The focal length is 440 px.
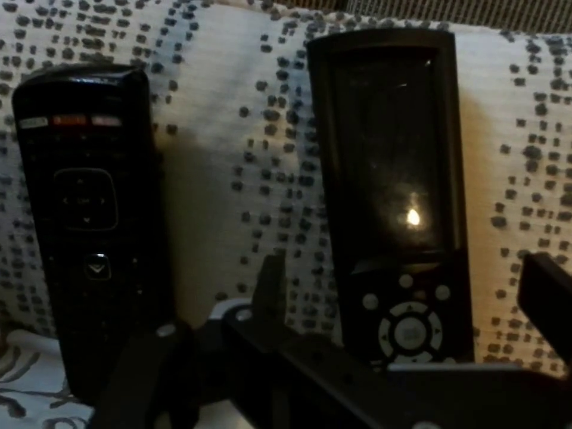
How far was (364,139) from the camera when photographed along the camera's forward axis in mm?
177

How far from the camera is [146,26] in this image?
20.9 centimetres

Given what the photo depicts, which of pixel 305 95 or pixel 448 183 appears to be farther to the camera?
pixel 305 95

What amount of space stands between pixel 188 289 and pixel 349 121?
0.355ft

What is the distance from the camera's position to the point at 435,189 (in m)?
0.174

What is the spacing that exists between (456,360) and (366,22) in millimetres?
168

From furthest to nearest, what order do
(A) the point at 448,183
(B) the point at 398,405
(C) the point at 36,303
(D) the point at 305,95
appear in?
(C) the point at 36,303
(D) the point at 305,95
(A) the point at 448,183
(B) the point at 398,405

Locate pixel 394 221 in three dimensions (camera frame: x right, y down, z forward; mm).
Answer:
(44, 3, 174)

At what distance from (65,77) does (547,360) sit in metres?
0.245

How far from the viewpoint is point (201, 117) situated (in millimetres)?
200

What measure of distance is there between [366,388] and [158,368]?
45 millimetres

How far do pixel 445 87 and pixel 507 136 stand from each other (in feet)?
0.138

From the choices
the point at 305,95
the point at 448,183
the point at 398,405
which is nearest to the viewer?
the point at 398,405

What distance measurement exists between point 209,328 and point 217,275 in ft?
0.292

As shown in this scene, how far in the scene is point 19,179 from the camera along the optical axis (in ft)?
0.697

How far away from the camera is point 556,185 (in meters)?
0.189

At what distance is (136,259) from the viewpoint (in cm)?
19.1

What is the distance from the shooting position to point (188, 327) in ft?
0.364

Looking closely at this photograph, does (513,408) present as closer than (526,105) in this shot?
Yes

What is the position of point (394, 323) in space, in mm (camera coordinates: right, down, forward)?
(44, 44, 173)

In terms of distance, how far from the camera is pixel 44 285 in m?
0.224

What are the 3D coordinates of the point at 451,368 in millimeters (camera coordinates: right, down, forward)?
(36, 34, 93)

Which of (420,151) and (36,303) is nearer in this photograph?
(420,151)
